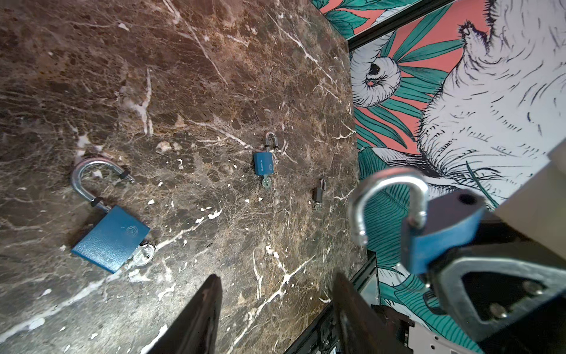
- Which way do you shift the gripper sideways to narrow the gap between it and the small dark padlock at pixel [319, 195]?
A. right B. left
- A.
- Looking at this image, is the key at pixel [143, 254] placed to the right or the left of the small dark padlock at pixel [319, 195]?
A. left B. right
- A.
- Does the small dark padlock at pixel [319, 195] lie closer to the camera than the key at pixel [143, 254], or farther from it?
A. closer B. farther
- B.
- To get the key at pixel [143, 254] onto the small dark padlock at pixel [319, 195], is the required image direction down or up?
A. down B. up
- B.
